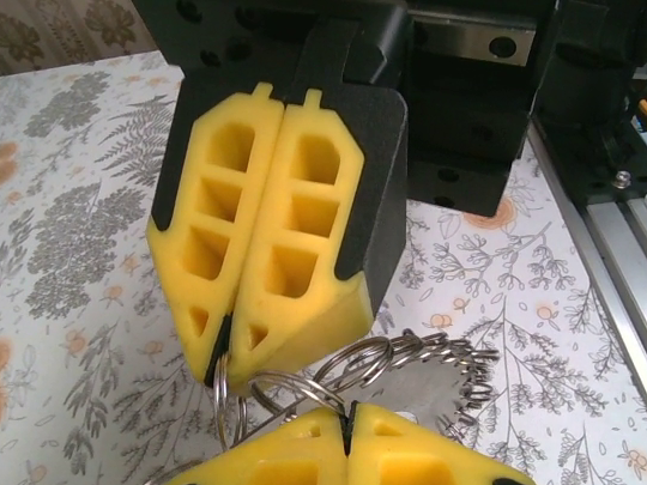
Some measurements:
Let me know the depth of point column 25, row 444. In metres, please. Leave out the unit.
0.303
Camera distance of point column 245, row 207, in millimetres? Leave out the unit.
100
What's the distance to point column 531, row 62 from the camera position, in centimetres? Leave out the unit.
10.7
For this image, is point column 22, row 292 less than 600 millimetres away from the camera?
yes
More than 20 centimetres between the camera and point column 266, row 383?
no
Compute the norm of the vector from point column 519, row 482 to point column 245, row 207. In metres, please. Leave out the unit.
0.070
